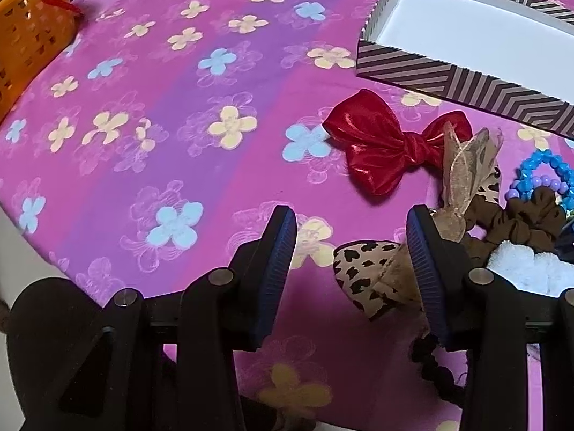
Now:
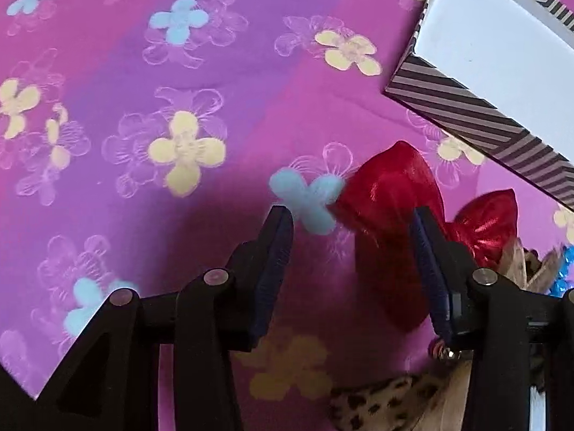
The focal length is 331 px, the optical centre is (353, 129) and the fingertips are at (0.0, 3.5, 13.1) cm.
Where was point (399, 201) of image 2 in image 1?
[367, 123]
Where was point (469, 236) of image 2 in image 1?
[423, 142]
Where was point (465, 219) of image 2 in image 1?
[421, 134]
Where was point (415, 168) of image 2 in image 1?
[377, 104]
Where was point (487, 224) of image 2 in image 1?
[439, 135]
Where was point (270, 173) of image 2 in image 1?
[285, 128]
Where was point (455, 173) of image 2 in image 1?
[417, 112]
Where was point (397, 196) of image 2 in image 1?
[366, 121]
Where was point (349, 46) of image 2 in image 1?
[330, 54]
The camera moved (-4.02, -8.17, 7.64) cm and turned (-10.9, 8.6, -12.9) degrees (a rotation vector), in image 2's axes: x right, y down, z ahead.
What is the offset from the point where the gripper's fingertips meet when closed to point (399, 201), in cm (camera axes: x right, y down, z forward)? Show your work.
In image 1: (367, 123)
Lens distortion: small
Without the rotation = (367, 123) rotated by (10.9, -8.6, 12.9) degrees = (325, 57)
Disparity in y = 57 − 201 = -144 px
Pixels from centre = 57 − 129 = -72 px
Depth = (focal length × move down − pixels from centre × move ahead) ÷ disparity = (331 × (-8.17) − (-72) × 7.64) ÷ (-144) = (-2704.27 − (-550.08)) ÷ (-144) = -2154.19 ÷ (-144) = 15.0 cm
Right of the camera = (x − centre x) × depth ÷ focal length = (399 − 353) × 15.0 ÷ 331 = 2.1 cm
Down from the camera = (y − centre y) × depth ÷ focal length = (201 − 129) × 15.0 ÷ 331 = 3.3 cm
Offset = (right, down, depth) − fingertips = (2.1, 3.3, 15.0) − (0.0, 3.5, 13.1) = (2.1, -0.2, 1.9) cm
Would closing now pinch that exact spot? no
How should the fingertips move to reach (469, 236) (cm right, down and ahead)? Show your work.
In image 1: (423, 142)
Lens distortion: large, but it mostly cancels out here
Without the rotation = (423, 142) rotated by (10.9, -8.6, 12.9) degrees = (375, 89)
Disparity in y = 89 − 236 = -147 px
Pixels from centre = 89 − 129 = -40 px
Depth = (focal length × move down − pixels from centre × move ahead) ÷ disparity = (331 × (-8.17) − (-40) × 7.64) ÷ (-147) = (-2704.27 − (-305.6)) ÷ (-147) = -2398.67 ÷ (-147) = 16.3 cm
Right of the camera ≈ 6.2 cm
Down from the camera ≈ 5.7 cm
Offset = (right, down, depth) − fingertips = (6.2, 5.7, 16.3) − (0.0, 3.5, 13.1) = (6.2, 2.2, 3.2) cm
Would closing now pinch that exact spot? no
